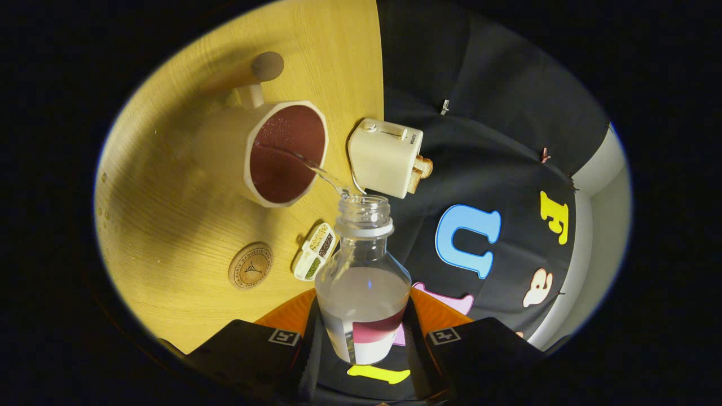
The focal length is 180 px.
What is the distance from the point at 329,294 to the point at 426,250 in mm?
623

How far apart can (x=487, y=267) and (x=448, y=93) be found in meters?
1.00

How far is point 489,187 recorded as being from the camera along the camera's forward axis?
72.5 centimetres

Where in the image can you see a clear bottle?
[364, 282]

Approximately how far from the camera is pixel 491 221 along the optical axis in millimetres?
672

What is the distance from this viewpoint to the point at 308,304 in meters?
0.11

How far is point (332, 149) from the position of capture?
1.216 ft

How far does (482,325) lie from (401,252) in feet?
1.99

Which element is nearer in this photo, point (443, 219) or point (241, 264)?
point (241, 264)

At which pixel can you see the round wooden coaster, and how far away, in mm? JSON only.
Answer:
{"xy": [251, 265], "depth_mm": 218}

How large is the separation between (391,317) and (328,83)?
0.38 m

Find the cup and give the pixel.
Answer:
(271, 152)

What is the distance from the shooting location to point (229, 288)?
0.18 m

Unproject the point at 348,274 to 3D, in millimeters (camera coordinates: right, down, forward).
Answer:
(-9, 40, 96)

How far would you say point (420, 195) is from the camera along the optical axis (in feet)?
2.38

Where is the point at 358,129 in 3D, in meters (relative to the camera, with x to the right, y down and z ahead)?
(-0.018, -0.214, 0.391)

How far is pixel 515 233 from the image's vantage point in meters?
0.65

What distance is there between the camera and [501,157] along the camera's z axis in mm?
778

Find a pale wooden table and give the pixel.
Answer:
(185, 225)

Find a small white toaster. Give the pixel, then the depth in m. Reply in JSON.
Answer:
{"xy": [387, 157], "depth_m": 0.372}

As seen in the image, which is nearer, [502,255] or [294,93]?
[294,93]

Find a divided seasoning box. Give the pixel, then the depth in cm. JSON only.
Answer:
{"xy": [315, 252], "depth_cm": 37.5}
